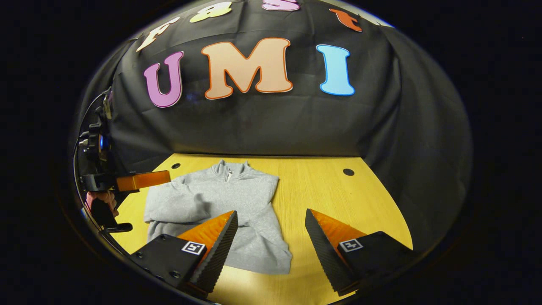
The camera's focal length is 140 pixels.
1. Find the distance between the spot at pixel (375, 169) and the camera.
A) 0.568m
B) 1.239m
A) 0.568m
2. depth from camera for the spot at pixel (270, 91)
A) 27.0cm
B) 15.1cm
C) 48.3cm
C) 48.3cm
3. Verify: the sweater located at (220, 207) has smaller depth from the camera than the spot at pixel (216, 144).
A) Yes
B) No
A) Yes
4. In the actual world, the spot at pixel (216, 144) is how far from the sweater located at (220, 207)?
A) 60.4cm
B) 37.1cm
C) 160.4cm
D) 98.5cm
B) 37.1cm
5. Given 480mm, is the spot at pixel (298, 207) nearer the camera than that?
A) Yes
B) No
A) Yes
